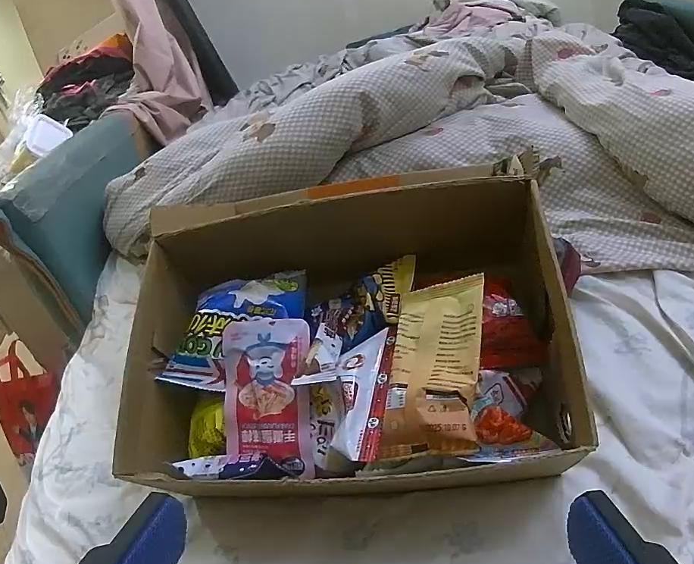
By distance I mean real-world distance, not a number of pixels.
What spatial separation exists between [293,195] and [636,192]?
39.0cm

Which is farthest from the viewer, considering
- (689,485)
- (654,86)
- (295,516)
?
(654,86)

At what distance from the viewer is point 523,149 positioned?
0.55 meters

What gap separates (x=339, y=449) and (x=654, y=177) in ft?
1.39

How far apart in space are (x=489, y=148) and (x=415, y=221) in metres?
0.29

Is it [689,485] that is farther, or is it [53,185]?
[53,185]

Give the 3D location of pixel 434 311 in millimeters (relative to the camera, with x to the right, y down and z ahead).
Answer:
(53, 17, 283)

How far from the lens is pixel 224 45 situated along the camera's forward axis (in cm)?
148.7

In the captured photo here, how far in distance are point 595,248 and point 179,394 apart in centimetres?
40.6

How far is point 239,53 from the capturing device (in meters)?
1.51

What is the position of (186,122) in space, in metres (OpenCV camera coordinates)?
(-0.402, -0.411, 1.082)

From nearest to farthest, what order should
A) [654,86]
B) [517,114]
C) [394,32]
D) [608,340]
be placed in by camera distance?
[608,340] < [654,86] < [517,114] < [394,32]

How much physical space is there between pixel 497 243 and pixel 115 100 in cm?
92.1

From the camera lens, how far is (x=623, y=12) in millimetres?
1017

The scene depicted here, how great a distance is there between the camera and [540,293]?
298mm

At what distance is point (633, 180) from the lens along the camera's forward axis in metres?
0.45

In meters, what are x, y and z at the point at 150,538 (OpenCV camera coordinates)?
(-0.046, 0.056, 0.087)

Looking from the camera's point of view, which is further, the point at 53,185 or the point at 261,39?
the point at 261,39

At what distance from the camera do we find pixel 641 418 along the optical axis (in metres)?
0.27

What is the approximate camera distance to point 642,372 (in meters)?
0.30

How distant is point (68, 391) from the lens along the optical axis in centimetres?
49.7

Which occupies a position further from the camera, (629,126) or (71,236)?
(71,236)

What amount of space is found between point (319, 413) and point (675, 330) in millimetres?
291
